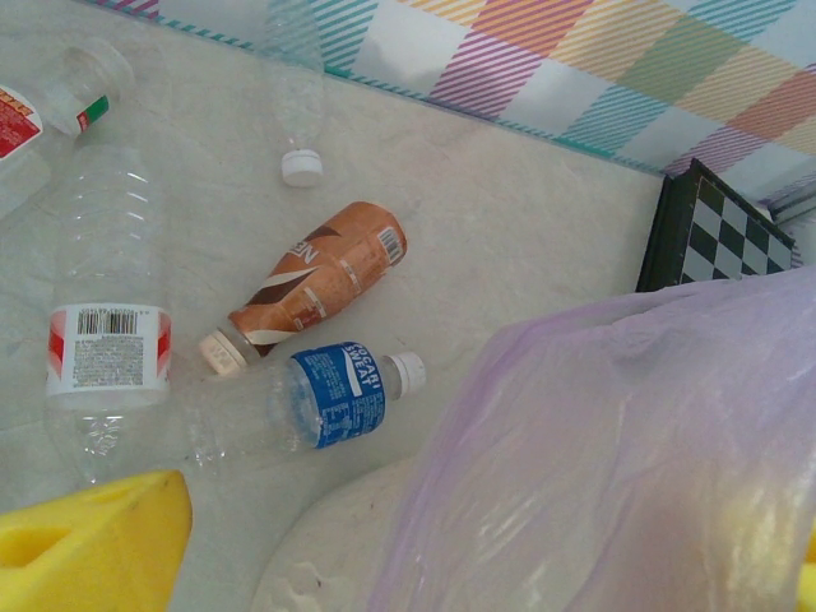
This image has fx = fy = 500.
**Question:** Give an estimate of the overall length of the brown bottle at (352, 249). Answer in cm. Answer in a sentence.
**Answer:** Measured along its longest side, the brown bottle at (352, 249) is about 16.1 centimetres.

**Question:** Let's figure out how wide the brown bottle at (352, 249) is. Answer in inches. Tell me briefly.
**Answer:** The brown bottle at (352, 249) has a width of 2.0 inches.

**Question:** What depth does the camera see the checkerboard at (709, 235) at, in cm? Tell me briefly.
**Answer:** The checkerboard at (709, 235) sits 56.7 centimetres from the camera.

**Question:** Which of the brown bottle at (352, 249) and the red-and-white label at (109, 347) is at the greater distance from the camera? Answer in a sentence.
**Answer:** Between the red-and-white label at (109, 347) and the brown bottle at (352, 249), the one that lies farther from the camera is the brown bottle.

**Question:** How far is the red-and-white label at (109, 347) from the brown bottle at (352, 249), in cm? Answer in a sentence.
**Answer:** The distance from the red-and-white label at (109, 347) to the brown bottle at (352, 249) is 16.1 centimetres.

